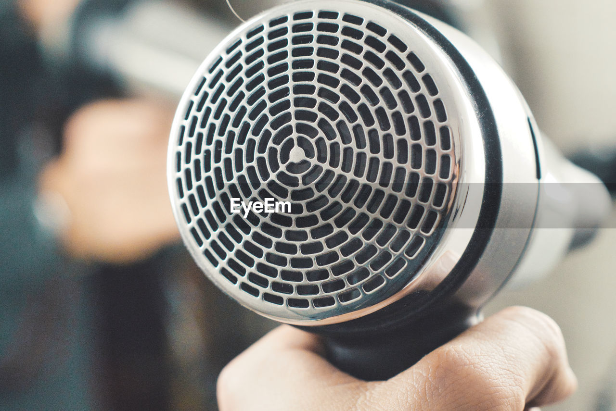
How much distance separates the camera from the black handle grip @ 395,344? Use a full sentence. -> The distance between the camera and the black handle grip @ 395,344 comes out to 0.148 meters.
